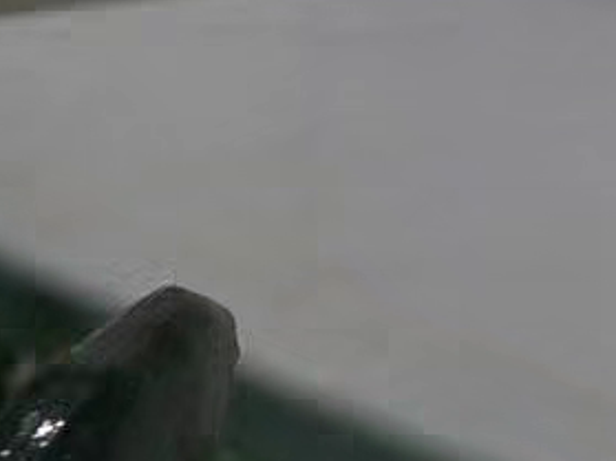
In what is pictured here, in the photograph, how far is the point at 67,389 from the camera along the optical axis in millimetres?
76

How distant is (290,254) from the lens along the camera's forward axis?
13.39 inches

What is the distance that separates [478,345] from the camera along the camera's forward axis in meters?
0.270

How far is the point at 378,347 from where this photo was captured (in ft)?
0.904

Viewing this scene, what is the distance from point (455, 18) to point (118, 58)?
0.323 metres

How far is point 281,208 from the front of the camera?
0.385 m

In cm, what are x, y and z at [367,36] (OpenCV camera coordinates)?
(5.6, -17.8, 83.6)

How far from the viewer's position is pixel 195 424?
91 mm

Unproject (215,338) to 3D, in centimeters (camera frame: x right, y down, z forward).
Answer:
(-1.0, 1.2, 10.0)

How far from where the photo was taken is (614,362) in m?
0.255

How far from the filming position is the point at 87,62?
89.6 centimetres

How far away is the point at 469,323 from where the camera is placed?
0.283 meters

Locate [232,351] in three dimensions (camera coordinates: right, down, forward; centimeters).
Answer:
(-0.9, 1.4, 10.9)
